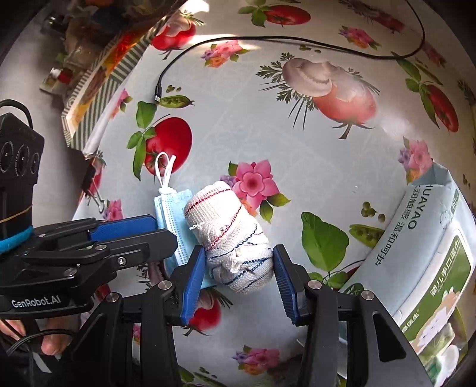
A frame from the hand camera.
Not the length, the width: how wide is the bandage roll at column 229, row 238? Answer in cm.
3.9 centimetres

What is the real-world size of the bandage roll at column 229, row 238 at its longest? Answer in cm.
7.7 centimetres

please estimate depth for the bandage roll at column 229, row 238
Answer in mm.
110 millimetres

